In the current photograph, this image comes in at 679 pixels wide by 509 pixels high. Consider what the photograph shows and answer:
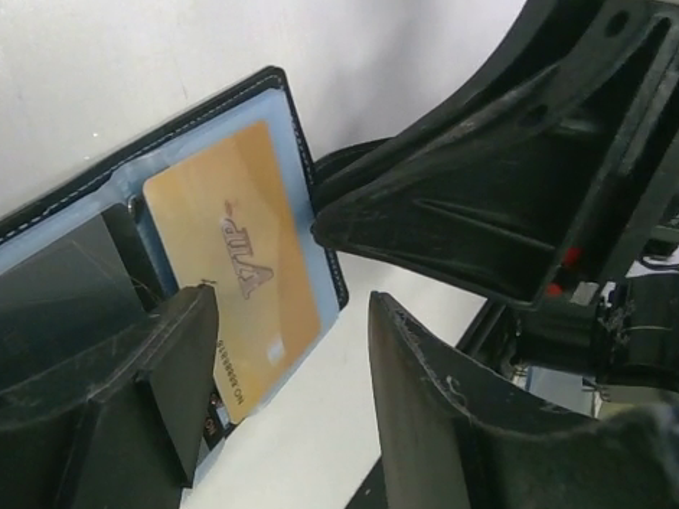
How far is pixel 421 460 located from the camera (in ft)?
0.260

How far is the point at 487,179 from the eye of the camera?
18.9 centimetres

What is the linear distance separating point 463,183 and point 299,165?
0.187ft

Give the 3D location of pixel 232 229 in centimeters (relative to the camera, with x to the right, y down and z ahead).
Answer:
(-3.4, -0.8, 17.6)

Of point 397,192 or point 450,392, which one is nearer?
point 450,392

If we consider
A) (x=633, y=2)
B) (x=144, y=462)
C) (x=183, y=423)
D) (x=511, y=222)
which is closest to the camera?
(x=144, y=462)

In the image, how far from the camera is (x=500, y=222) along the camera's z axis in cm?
19.5

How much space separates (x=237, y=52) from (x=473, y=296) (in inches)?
10.10

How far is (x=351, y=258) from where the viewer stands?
0.252 metres

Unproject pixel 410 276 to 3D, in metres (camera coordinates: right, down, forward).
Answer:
(0.037, 0.011, 0.304)

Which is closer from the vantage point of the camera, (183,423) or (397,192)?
(183,423)

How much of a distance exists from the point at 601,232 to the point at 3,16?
0.602 feet

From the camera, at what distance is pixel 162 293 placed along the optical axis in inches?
6.11

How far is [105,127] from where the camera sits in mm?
144

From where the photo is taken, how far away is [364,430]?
279 mm

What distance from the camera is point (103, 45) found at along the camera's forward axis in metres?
0.141

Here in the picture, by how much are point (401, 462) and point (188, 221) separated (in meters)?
0.094

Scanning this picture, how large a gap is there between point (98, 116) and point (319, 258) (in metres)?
0.099

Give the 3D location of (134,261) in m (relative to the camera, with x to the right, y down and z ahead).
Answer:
(-0.054, 0.002, 0.147)

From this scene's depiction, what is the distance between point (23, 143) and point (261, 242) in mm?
80

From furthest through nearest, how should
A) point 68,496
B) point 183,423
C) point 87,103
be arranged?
point 87,103 → point 183,423 → point 68,496

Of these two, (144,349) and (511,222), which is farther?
(511,222)

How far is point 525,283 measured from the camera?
0.647 ft
